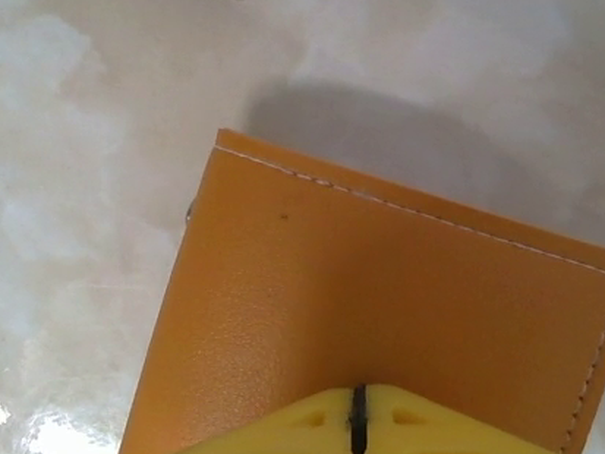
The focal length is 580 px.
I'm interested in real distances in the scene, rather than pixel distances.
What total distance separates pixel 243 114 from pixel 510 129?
5.1 centimetres

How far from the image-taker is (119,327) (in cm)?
12.0

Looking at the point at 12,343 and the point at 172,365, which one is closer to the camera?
the point at 172,365

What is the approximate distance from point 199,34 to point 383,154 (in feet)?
0.138

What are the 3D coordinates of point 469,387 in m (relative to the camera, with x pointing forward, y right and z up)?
(0.093, 0.027, -0.026)

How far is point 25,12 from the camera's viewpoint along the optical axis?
115 millimetres

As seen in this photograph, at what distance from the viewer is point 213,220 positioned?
0.097 metres

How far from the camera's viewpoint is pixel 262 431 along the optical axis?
7.7 cm

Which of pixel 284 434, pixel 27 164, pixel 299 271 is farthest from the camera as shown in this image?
pixel 27 164

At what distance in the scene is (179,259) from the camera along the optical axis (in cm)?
10.0

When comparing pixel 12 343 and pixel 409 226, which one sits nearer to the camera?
pixel 409 226

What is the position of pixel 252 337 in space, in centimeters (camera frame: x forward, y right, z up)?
(9.8, -0.8, -1.8)

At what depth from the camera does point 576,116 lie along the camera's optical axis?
103 mm

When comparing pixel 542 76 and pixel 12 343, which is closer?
pixel 542 76

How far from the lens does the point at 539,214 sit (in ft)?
0.349

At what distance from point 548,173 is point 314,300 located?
51 millimetres

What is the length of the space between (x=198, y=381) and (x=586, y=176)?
0.080 m

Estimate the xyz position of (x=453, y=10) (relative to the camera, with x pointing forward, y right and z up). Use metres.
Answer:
(0.104, 0.028, 0.041)

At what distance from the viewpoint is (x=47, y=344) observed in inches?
4.84

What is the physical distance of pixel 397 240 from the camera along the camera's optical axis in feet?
0.302

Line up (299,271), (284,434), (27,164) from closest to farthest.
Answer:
(284,434)
(299,271)
(27,164)

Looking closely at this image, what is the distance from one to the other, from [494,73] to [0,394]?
4.65 inches

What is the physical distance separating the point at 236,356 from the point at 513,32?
77 millimetres
